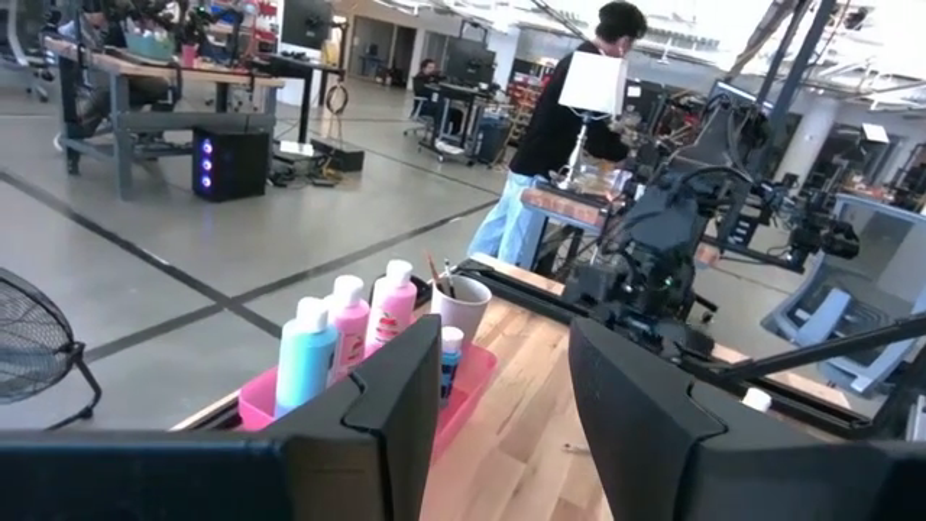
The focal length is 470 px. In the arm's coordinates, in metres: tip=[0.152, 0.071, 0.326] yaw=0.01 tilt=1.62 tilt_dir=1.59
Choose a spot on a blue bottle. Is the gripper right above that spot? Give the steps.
Blue bottle: at (310, 337)
Where the gripper would land: below the image
Error right in the image ~ -0.116 m
Error up in the image ~ 0.281 m
Image right, in the arm's axes = (cos(yaw), sin(yaw)) = (cos(0.01), sin(0.01)) = (1.000, 0.010)
Image up, in the arm's axes = (-sin(yaw), cos(yaw)) = (-0.010, 1.000)
Move = error right * image right + error up * image up = -0.116 * (1.000, 0.010) + 0.281 * (-0.010, 1.000) = (-0.119, 0.280) m
New position = tip + move = (0.152, 0.071) + (-0.119, 0.280) = (0.033, 0.351) m
Length of the move = sqrt((-0.119)**2 + 0.280**2) = 0.304 m
Lined up (within 0.02 m)? 0.304 >= 0.02, so no
